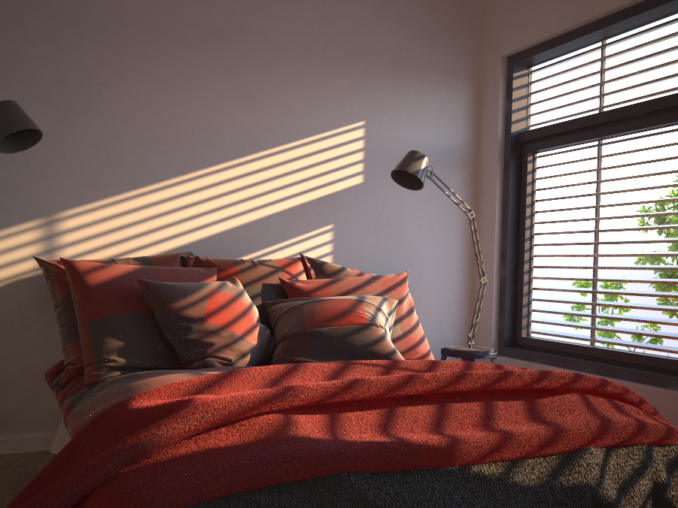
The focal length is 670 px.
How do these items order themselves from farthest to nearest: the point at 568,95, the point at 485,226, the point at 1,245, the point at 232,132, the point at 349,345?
the point at 485,226 > the point at 568,95 > the point at 232,132 > the point at 1,245 > the point at 349,345

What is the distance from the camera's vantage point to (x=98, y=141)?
346 centimetres

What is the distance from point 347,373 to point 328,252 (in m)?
1.88

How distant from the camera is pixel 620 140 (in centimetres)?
370

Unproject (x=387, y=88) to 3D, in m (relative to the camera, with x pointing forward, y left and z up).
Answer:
(4.21, -0.30, 1.03)

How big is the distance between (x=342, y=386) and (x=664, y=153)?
248cm

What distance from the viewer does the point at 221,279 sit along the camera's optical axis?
338 cm

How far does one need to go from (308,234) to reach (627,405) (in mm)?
2165

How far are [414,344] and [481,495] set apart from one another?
163 cm

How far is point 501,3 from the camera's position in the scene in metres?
4.39

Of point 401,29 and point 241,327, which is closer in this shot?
point 241,327

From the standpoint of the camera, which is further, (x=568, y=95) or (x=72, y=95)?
(x=568, y=95)

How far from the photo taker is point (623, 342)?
3611 mm

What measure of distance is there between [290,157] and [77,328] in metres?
1.58

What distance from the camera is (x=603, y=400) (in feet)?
7.38

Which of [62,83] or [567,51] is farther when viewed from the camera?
[567,51]

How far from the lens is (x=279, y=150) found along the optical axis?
3892 millimetres

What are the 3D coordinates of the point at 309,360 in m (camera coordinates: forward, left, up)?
(2.82, 0.13, -0.45)

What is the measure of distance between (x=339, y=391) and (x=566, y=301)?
258cm

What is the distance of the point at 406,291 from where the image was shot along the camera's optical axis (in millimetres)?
3546

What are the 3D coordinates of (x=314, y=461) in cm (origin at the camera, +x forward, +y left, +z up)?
(155, 6, -49)

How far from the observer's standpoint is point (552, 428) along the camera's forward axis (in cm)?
192

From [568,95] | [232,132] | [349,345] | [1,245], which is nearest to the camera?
[349,345]
